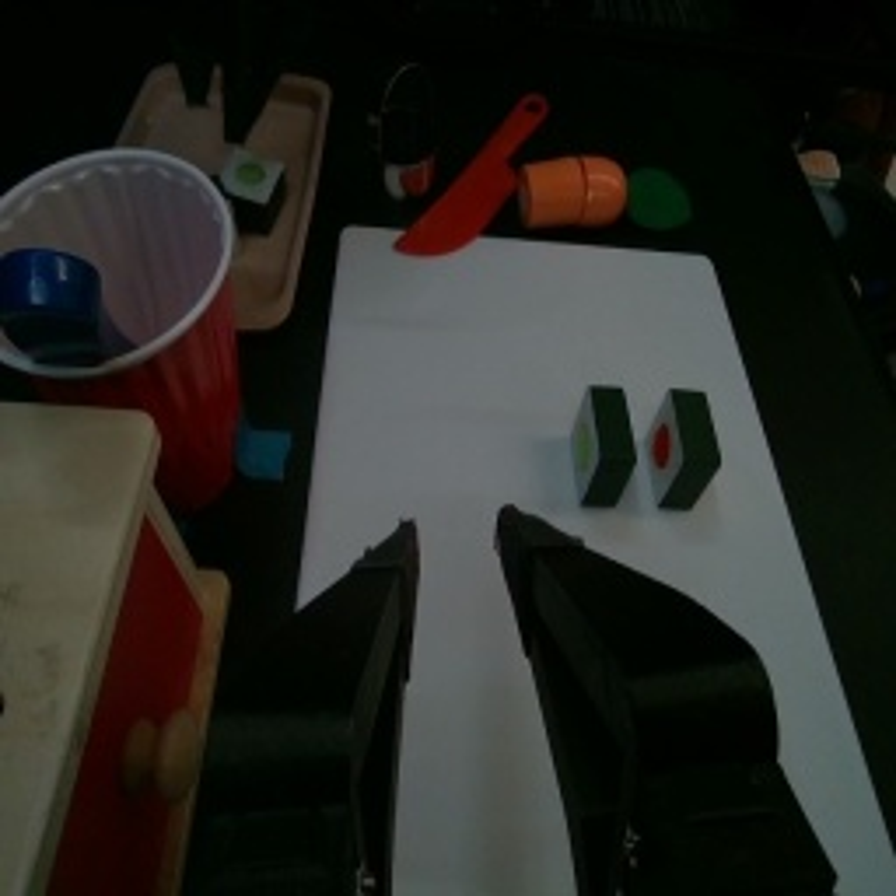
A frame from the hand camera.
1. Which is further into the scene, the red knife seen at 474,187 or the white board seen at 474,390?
The red knife
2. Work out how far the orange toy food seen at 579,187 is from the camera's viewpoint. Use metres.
0.347 m
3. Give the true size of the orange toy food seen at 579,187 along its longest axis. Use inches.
2.9 in
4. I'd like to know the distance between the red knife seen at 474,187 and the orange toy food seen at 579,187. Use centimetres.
7.4 cm
